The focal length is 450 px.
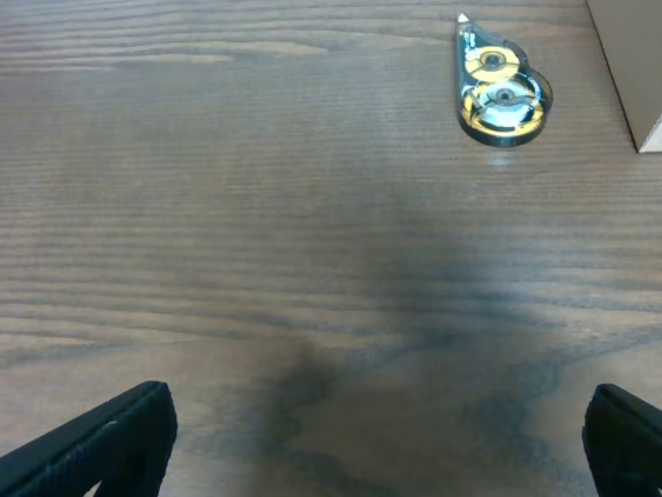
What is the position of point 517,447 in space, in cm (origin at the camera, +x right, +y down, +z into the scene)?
(6.7, 7.2, 15.5)

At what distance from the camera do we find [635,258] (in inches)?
7.07

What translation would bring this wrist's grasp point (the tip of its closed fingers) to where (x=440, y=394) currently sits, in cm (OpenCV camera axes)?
(3.3, 2.2, 7.4)

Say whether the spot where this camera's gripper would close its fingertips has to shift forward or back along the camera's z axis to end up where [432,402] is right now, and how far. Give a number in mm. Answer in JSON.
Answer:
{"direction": "forward", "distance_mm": 73}

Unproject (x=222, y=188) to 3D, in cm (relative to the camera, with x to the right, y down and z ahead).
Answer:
(-5.5, -3.1, 23.6)

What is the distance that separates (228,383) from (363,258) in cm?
7.7

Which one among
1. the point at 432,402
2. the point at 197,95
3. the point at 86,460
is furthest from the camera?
the point at 197,95

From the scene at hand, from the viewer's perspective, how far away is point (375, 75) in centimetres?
25.8

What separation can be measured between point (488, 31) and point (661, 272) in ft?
0.565

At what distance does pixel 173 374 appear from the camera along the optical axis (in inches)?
7.57

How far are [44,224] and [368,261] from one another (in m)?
0.169

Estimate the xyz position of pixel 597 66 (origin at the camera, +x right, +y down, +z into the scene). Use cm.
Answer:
(14.8, -10.1, 23.4)

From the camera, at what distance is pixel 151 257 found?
22.2 cm

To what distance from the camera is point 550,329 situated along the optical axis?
0.564ft

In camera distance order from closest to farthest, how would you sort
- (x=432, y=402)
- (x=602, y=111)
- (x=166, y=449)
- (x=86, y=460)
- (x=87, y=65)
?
(x=86, y=460) < (x=166, y=449) < (x=432, y=402) < (x=602, y=111) < (x=87, y=65)

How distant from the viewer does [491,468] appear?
15.3 centimetres

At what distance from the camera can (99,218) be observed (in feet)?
0.786

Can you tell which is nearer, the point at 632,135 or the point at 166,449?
the point at 166,449

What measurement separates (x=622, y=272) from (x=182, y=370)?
0.621 feet

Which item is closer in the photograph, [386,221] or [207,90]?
[386,221]

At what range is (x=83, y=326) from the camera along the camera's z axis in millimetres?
211

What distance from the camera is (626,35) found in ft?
0.705

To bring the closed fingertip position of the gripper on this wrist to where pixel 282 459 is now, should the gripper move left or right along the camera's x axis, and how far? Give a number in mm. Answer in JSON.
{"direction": "left", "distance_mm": 27}

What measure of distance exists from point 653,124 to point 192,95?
0.245 metres

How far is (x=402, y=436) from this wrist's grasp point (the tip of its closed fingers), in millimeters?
80

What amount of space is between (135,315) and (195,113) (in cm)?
12.2

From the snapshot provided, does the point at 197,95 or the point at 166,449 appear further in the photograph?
the point at 197,95
